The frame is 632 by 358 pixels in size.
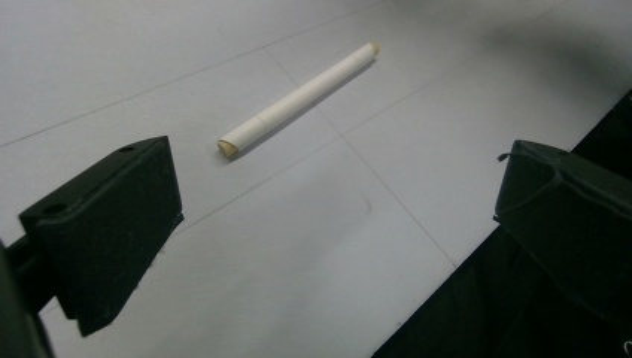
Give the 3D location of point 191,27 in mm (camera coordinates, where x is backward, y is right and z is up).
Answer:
(-235, -91, 111)

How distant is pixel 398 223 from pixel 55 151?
198mm

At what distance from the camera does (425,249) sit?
0.191 m

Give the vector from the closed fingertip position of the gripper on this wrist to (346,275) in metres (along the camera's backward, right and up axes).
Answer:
(-0.067, 0.012, -0.057)

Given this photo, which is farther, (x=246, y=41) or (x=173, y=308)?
(x=246, y=41)

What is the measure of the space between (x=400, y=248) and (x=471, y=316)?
0.054 metres

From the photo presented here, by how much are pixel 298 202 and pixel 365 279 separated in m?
0.057

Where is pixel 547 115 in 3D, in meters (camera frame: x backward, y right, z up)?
(-0.267, 0.193, 0.053)

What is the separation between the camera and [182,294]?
0.155 meters

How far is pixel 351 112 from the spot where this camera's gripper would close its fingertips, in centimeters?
12.8

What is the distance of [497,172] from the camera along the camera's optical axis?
0.751ft

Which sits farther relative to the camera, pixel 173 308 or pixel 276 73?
pixel 276 73

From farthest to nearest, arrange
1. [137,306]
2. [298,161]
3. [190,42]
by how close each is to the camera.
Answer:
[190,42] > [298,161] > [137,306]

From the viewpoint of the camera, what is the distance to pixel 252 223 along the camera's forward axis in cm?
17.8

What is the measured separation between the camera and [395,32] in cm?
27.7

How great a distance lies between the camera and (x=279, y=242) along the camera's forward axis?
176 millimetres

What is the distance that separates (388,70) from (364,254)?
14.8cm

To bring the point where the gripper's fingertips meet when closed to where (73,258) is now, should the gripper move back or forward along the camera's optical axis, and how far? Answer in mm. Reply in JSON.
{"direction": "back", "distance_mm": 51}

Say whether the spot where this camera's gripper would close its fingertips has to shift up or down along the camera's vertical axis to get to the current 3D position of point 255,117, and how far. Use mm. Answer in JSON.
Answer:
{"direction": "up", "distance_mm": 34}

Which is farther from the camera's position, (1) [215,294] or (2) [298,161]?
(2) [298,161]

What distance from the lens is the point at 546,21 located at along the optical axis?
1.092ft

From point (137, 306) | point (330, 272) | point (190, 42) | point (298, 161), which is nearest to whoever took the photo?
point (137, 306)

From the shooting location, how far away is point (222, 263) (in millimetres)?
165

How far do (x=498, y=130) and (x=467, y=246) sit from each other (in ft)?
0.345

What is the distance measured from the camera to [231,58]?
0.229 metres

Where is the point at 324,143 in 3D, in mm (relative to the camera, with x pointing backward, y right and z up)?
(-211, 5, 23)

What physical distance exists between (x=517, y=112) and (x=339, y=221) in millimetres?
185
